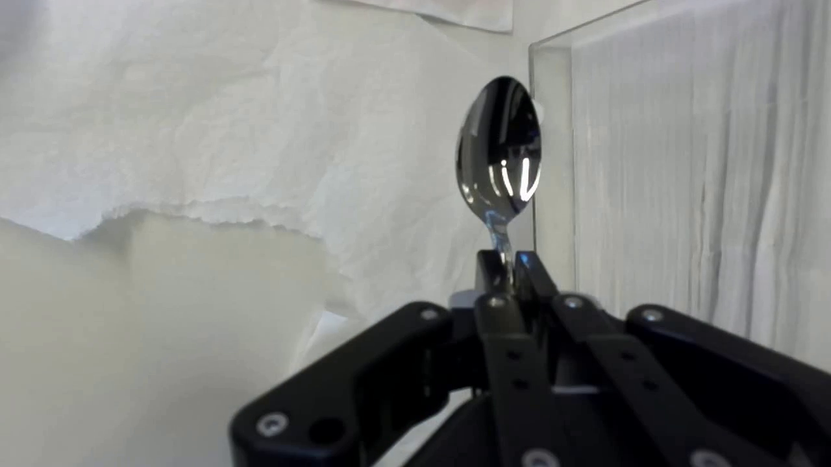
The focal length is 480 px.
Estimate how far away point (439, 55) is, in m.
0.270
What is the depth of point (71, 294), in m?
0.210
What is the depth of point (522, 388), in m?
0.087
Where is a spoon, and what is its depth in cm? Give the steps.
Pixel: (498, 149)
Endpoints: (456, 163), (540, 171)
Apparent size = √((540 − 456)² + (171 − 163)²) = 84 px
Actual size ≈ 3.3 cm
Distance = focal length × actual size / apparent size = 480 × 3.3 / 84 = 18.9 cm
